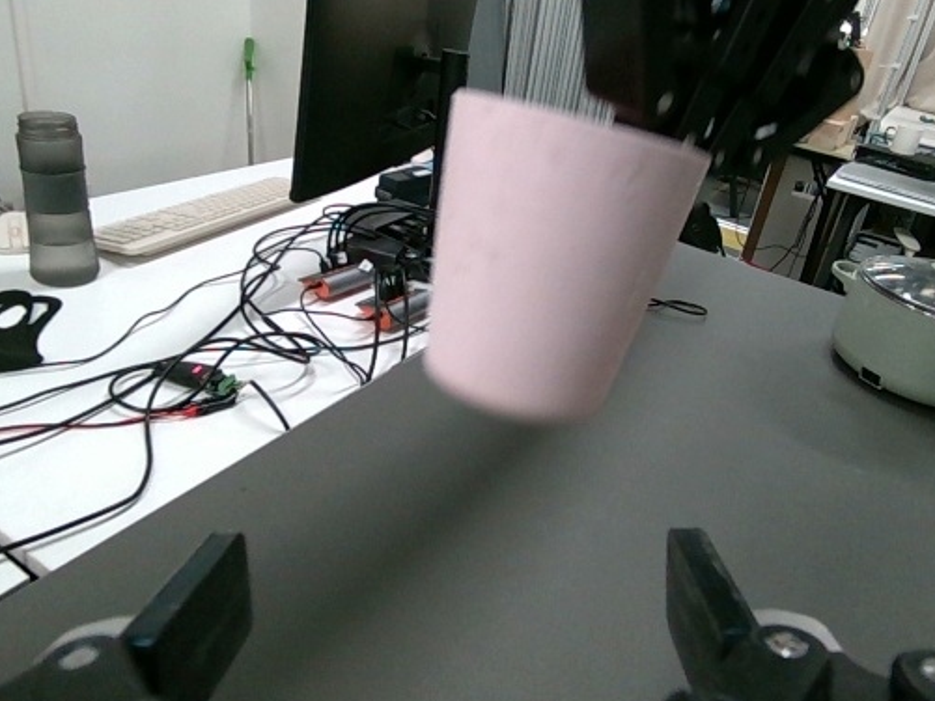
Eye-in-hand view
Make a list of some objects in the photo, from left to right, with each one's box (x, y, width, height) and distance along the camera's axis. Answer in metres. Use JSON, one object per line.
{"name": "gray water bottle", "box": [17, 112, 82, 175], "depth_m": 0.895}
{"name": "white keyboard", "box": [95, 177, 202, 78], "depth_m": 1.101}
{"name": "white mug", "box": [885, 125, 37, 32], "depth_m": 2.447}

